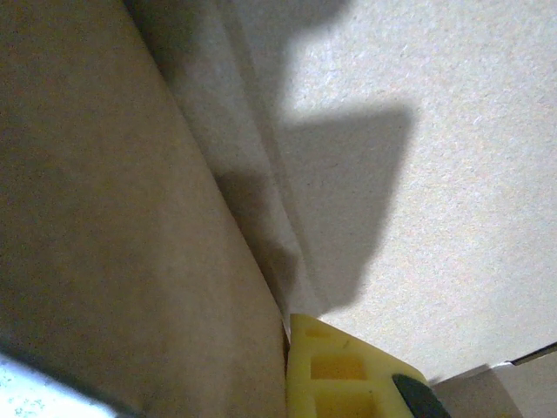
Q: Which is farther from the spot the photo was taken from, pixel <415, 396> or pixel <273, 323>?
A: Pixel <273, 323>.
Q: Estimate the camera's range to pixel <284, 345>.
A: Approximately 0.078 metres.
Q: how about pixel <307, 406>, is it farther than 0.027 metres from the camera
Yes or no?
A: Yes.
